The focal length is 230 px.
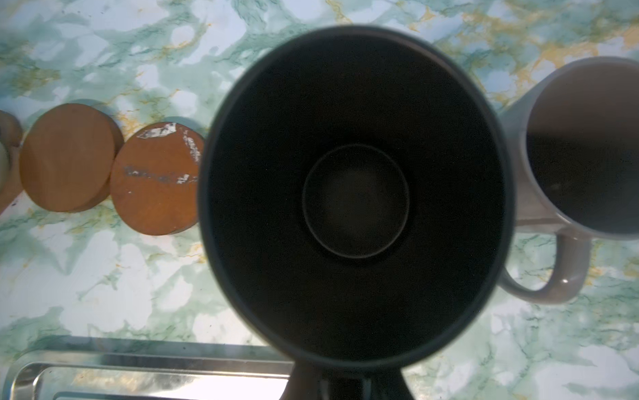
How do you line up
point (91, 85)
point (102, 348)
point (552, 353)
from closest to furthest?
point (552, 353) < point (102, 348) < point (91, 85)

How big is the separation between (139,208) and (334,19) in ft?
0.90

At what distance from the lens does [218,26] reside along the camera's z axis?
26.4cm

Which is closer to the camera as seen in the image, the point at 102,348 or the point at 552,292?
the point at 552,292

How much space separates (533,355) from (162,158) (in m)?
0.39

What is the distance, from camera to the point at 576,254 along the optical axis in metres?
0.10

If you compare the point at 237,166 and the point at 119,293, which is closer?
the point at 237,166

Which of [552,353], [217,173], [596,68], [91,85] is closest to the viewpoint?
[217,173]

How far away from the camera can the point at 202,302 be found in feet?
0.79

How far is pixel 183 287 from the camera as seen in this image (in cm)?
24.6

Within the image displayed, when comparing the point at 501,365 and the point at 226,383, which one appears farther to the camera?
the point at 226,383

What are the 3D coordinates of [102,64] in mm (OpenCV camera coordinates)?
(-246, -146, 282)

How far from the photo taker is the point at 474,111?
63 mm

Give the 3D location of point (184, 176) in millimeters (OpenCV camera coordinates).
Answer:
(-134, -23, 242)

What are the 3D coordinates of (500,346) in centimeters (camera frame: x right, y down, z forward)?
(16.4, 12.4, 19.4)

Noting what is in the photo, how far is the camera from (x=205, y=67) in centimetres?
26.2

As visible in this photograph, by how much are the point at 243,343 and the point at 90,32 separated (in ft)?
1.22

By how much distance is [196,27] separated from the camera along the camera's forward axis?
0.880 feet

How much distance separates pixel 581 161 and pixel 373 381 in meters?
0.19

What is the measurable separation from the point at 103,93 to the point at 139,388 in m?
0.29

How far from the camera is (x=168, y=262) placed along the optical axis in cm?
25.0

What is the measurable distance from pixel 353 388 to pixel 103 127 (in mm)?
331

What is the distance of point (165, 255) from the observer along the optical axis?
0.25 metres
